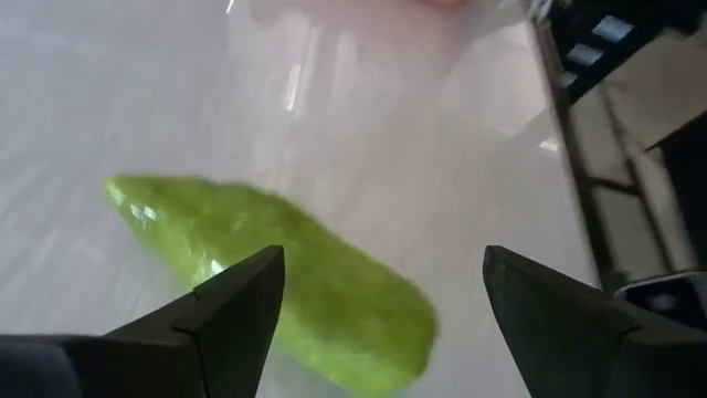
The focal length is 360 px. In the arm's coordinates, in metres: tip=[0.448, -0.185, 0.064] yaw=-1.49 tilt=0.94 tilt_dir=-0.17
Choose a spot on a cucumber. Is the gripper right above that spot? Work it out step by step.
Cucumber: at (357, 325)
Spot straight below the gripper: (368, 282)
Error right in the image: about -0.004 m
Error up in the image: about -0.015 m
Image right, in the arm's axes = (cos(yaw), sin(yaw)) = (cos(-1.49), sin(-1.49)) = (0.081, -0.997)
Image up, in the arm's axes = (-sin(yaw), cos(yaw)) = (0.997, 0.081)
Move = error right * image right + error up * image up = -0.004 * (0.081, -0.997) + (-0.015) * (0.997, 0.081) = (-0.015, 0.003) m
New position = tip + move = (0.448, -0.185) + (-0.015, 0.003) = (0.433, -0.182) m
Distance to move = sqrt((-0.015)^2 + 0.003^2) = 0.015 m
Lined up (within 0.02 m)? 0.015 < 0.02, so yes
